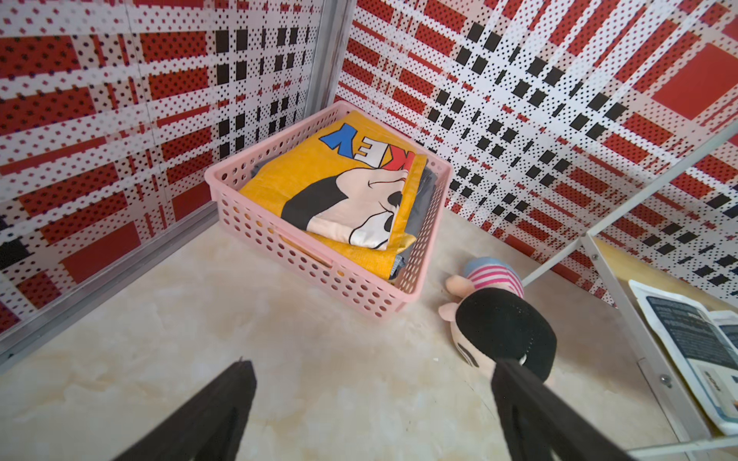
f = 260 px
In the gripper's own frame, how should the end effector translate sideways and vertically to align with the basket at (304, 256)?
7.6 cm left and 6.8 cm down.
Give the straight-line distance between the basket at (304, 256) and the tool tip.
Around 20.8 cm.
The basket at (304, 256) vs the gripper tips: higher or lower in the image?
Higher.
